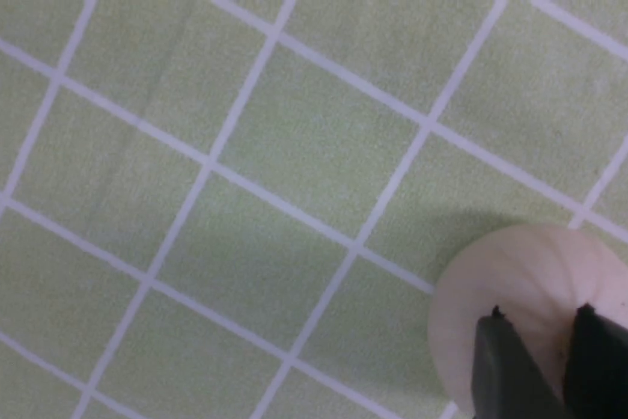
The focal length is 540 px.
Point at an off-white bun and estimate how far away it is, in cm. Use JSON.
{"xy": [536, 269], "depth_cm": 12.5}
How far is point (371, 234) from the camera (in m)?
0.154
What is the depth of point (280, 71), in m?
0.149
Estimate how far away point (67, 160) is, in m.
0.158
